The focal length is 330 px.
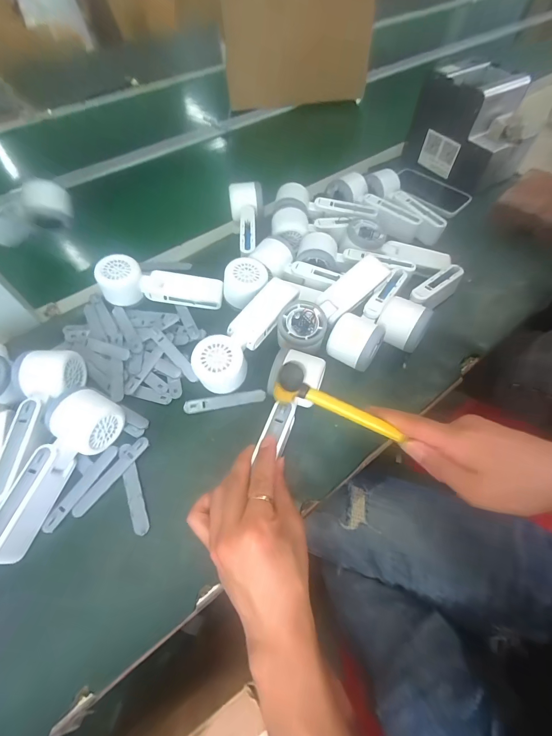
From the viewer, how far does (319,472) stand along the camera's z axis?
34.8 cm

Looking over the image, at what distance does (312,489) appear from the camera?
34.3 cm

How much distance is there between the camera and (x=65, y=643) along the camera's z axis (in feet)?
0.909

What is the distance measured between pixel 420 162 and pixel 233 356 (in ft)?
1.996

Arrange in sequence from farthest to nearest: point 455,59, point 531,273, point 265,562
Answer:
point 455,59 → point 531,273 → point 265,562

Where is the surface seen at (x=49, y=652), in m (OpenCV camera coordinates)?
(-0.186, 0.233, 0.274)

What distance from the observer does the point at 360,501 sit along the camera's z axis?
0.426m

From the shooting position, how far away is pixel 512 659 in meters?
0.339

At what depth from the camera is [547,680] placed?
0.319 meters

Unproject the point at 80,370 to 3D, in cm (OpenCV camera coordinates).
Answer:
(-22.9, 0.2, 39.1)

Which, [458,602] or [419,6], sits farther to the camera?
[419,6]

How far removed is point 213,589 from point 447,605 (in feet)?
0.922

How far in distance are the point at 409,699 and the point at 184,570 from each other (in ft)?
0.875

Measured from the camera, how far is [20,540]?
1.000ft

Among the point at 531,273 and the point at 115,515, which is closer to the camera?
the point at 115,515

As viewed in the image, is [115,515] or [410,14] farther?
[410,14]

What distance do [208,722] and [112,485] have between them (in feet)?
1.031

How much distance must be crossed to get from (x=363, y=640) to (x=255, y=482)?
264mm

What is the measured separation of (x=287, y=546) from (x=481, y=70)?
33.54 inches

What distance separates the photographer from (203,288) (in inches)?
18.70

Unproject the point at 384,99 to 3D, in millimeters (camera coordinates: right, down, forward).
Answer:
(332, -825, 1025)

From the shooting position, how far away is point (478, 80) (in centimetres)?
61.6

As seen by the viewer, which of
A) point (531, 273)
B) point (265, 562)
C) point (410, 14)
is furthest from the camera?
point (410, 14)
